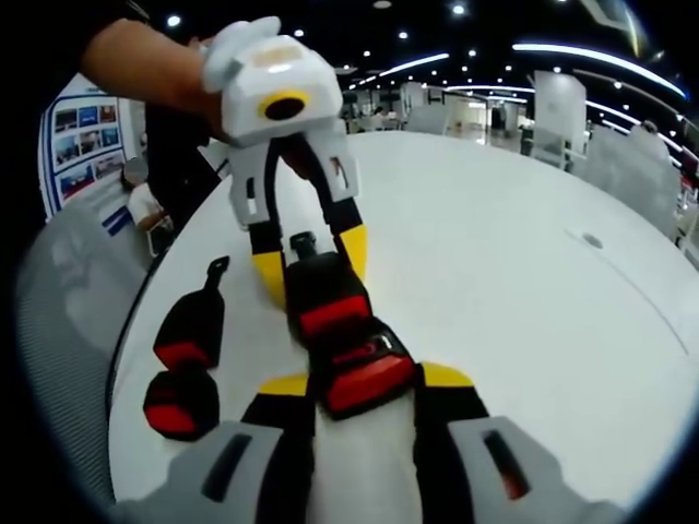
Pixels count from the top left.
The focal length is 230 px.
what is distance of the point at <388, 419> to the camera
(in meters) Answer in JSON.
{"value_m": 0.105}
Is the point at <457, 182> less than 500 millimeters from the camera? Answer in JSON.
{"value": true}
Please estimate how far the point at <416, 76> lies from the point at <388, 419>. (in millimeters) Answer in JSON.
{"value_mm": 6670}
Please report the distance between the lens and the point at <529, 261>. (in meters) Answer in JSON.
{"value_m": 0.193}
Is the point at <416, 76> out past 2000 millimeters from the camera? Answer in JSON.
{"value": true}
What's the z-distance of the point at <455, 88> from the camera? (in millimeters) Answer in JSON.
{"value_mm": 4132}
